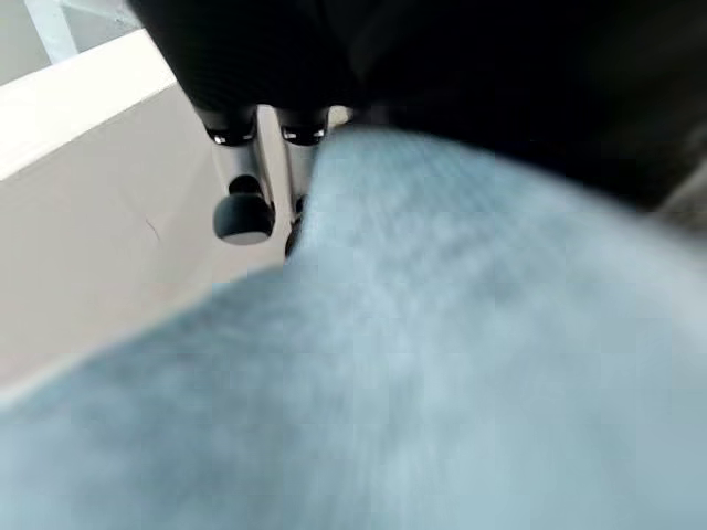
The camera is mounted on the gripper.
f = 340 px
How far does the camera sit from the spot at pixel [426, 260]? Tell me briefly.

That's 62 millimetres.

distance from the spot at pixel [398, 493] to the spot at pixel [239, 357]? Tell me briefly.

Approximately 34 millimetres.

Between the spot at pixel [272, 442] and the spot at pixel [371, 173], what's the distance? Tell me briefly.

Best guess: 52 millimetres.

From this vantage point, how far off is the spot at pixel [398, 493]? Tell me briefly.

It's roughly 46 millimetres from the lens.

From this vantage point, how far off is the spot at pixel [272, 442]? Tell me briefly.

Close to 52 millimetres.

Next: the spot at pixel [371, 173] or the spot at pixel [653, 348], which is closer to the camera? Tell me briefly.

The spot at pixel [653, 348], it seems.

